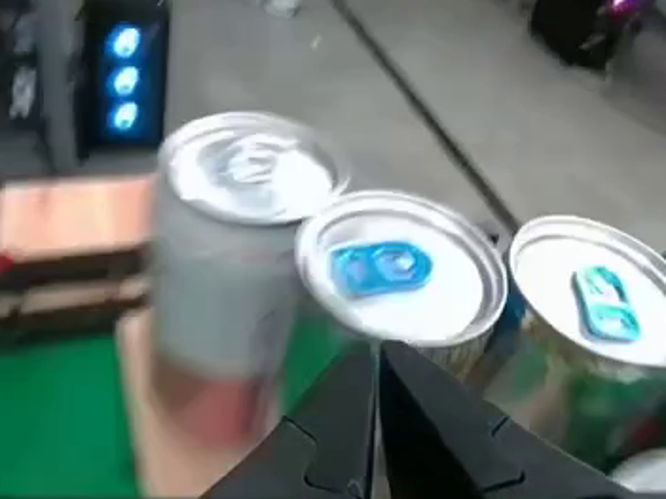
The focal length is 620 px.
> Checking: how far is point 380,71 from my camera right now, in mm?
Around 2730 mm.
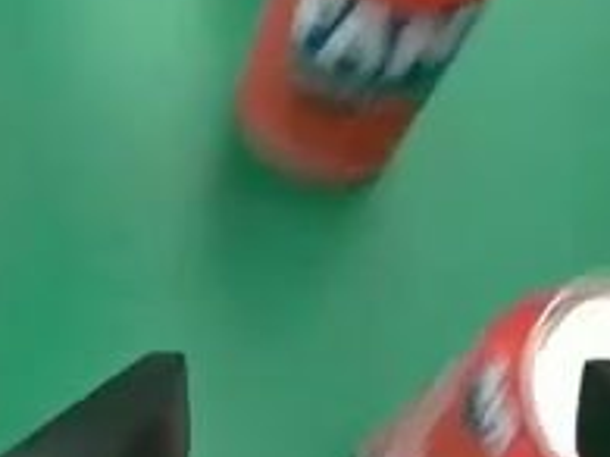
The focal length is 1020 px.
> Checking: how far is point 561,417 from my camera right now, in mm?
Around 213 mm.
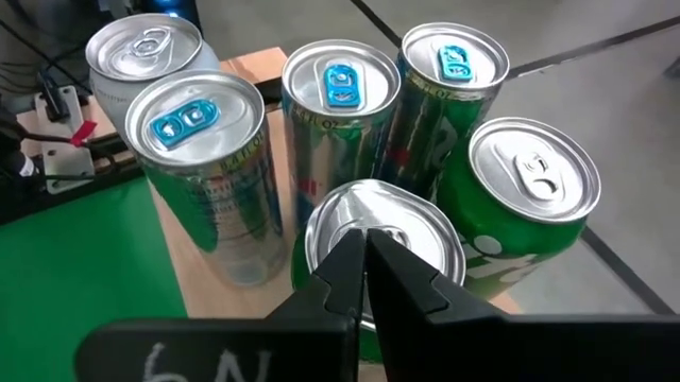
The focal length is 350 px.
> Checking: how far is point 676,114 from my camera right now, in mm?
Around 1813 mm.
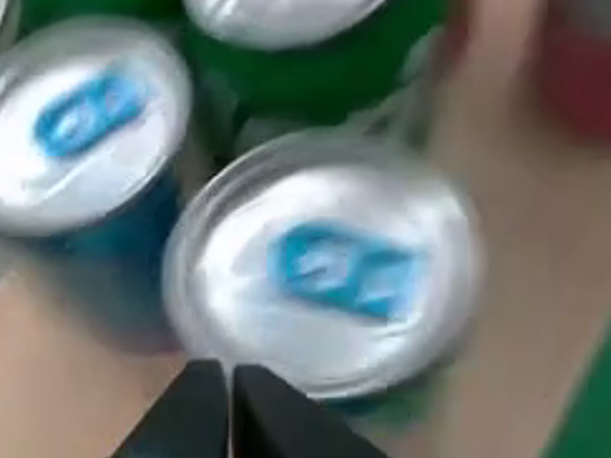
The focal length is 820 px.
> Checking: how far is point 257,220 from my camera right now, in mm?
Around 149 mm.
